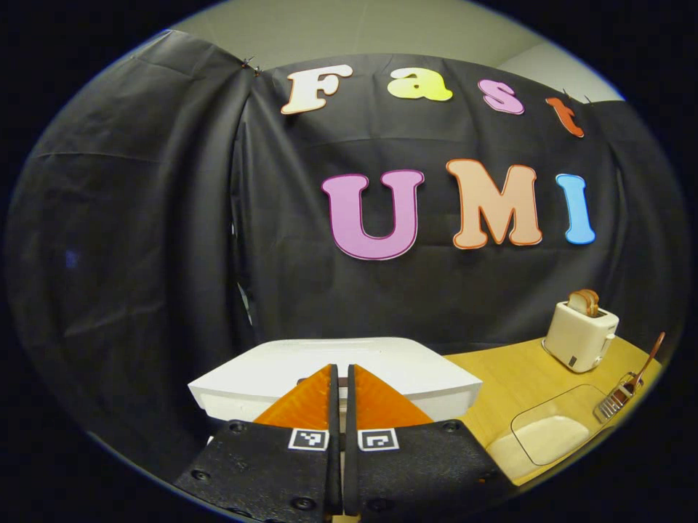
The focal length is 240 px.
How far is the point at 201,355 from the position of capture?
0.503 metres

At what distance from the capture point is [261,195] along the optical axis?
663 millimetres

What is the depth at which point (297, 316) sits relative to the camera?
0.709 meters

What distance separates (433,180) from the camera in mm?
598

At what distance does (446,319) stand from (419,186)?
0.455m

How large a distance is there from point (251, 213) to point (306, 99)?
0.525 meters

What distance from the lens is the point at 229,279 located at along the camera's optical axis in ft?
2.084

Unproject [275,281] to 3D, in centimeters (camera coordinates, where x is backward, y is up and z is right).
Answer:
(-70.3, -7.1, -23.0)

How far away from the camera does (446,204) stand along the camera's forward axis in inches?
23.58

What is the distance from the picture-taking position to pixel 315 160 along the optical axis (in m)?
0.663

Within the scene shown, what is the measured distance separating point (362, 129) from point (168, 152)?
1.862ft

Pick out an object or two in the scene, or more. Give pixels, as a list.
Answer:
- rice cooker (389, 357)

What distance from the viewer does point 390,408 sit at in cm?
8.8

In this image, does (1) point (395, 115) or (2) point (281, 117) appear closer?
(1) point (395, 115)

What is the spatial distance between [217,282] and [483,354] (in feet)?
2.586

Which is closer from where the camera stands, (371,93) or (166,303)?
(166,303)

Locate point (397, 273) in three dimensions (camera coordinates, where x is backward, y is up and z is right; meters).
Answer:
(-0.653, -0.039, 0.138)

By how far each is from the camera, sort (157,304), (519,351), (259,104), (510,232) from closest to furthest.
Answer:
(157,304) < (519,351) < (510,232) < (259,104)
